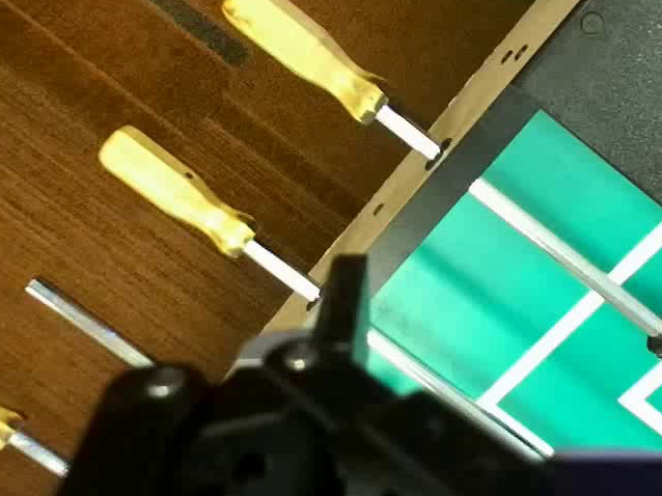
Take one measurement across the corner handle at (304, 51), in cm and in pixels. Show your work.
Actual size ≈ 3.6 cm
Edges: (288, 70), (323, 29)
Size in the image = √((323 − 288)² + (70 − 29)²) = 54 px
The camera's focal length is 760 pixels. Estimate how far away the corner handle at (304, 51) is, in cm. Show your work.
Depth = focal length × actual size ÷ size in the image = 760 × 3.6 ÷ 54 = 50.7 cm
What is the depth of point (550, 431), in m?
0.699
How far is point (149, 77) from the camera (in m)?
1.381
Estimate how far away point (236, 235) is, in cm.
56.7
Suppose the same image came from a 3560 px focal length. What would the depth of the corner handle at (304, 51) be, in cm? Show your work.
Depth = focal length × actual size ÷ size in the image = 3560 × 3.6 ÷ 54 = 237.3 cm
